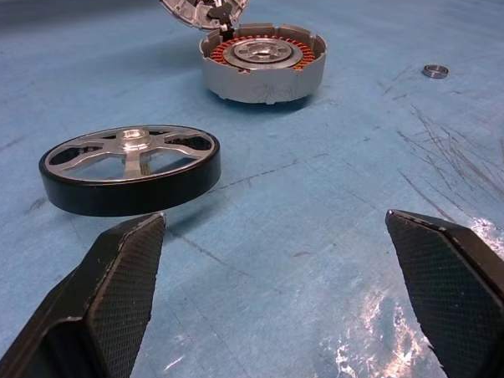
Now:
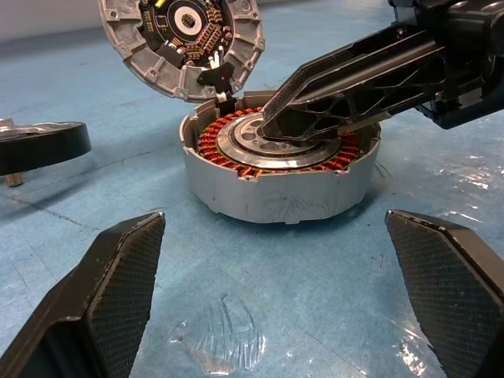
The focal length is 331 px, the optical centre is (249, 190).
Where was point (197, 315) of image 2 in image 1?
[337, 376]
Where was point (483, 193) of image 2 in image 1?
out of view
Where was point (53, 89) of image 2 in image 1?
[148, 68]
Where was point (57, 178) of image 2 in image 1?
hidden
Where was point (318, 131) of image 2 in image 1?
moved
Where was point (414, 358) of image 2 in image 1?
out of view
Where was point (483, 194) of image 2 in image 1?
out of view
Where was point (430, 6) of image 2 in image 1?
out of view
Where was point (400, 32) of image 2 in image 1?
out of view
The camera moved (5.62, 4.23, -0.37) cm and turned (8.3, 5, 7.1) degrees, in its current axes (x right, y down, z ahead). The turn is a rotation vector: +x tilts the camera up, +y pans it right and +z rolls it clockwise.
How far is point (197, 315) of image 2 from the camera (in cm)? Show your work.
Match in image 1: (337, 376)
Lens distortion: small
Without the rotation = (337, 376) rotated by (-8.3, -5, -7.1) degrees = (340, 428)
Shift in x = 340 - 197 = 143 px
Pixels from centre = 340 - 249 = 91 px
Depth = (focal length * move right - pixels from centre * move ahead) / shift = (331 * 5.62 - 91 * (-0.37)) / 143 = (1860.22 - (-33.67)) / 143 = 1893.89 / 143 = 13.2 cm
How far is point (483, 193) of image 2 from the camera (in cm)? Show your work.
Match in image 1: out of view, so can't triangulate
Depth by eye ≈ 18.9 cm
